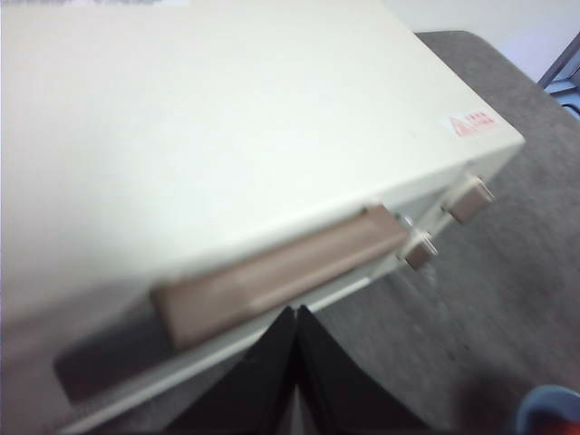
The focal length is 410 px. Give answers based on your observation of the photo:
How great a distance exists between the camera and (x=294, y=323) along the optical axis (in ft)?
0.35

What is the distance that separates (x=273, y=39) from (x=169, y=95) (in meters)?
0.10

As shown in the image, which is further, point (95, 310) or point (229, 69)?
point (229, 69)

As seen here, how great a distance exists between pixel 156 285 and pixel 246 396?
0.348ft

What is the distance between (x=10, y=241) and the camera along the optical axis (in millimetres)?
149

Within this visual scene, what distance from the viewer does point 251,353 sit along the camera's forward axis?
0.09 metres

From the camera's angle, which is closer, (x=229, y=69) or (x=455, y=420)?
(x=229, y=69)

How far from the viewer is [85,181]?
174mm

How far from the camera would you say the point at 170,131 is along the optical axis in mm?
206

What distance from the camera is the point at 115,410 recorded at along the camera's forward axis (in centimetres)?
28.0

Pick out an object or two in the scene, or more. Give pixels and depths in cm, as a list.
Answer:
- handle (271,280): 18.5 cm

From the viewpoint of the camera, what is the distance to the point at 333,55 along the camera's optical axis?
0.30 meters

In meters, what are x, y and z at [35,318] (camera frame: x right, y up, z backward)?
(-0.091, -0.035, -0.144)

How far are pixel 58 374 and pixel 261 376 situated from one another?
15.5 centimetres

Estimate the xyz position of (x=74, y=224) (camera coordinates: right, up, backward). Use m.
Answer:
(-0.086, -0.003, -0.160)

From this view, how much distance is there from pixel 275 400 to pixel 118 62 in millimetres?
210

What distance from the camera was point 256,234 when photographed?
184 mm

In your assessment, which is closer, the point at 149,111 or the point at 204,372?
the point at 149,111
